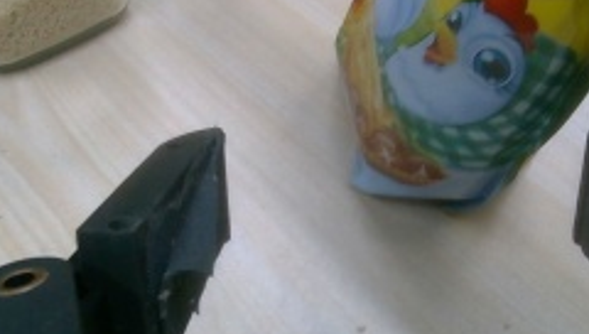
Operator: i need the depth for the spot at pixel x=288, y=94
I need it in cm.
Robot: 22.5 cm from the camera.
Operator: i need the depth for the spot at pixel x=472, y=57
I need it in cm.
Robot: 12.2 cm from the camera.
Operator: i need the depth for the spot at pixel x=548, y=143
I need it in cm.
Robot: 21.3 cm from the camera.
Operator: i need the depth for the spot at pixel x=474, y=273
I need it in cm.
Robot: 17.8 cm from the camera.
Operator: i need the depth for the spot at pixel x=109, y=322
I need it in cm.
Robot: 7.1 cm from the camera.
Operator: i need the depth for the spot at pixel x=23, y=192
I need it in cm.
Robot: 19.2 cm from the camera.
